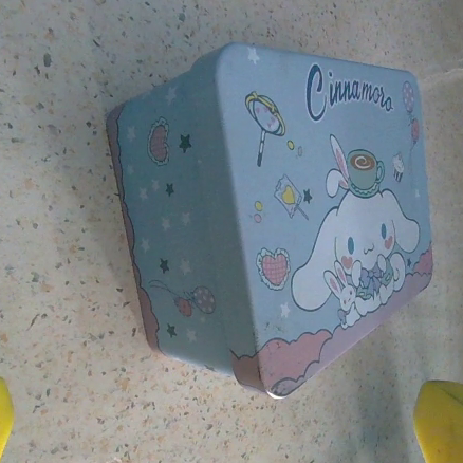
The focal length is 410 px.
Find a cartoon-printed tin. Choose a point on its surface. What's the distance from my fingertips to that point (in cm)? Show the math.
Where the fingertips would meet: pixel (211, 400), depth ≈ 9.3 cm
Cartoon-printed tin: pixel (271, 167), depth ≈ 15.1 cm
Forward = object depth - fingertip depth = 15.1 - 9.3 = 5.8 cm
Right of the fingertips ≈ 2.3 cm
Down from the fingertips ≈ -6.4 cm
Total distance = √(forward² + right² + down²) = √(5.8² + 2.3² + (-6.4)²) = 8.9 cm
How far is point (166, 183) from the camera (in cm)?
16.4
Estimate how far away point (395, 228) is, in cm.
22.2
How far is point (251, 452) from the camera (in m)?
0.253
